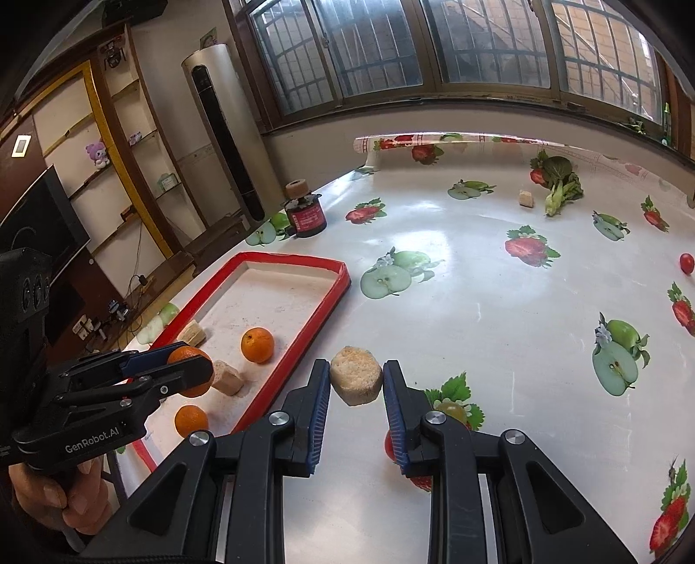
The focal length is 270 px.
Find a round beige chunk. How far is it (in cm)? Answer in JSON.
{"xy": [356, 381], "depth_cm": 11.6}
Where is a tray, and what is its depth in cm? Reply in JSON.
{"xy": [324, 306], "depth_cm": 26.1}
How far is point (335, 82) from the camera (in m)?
1.270
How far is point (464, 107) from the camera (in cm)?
93.1
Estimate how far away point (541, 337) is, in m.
0.197
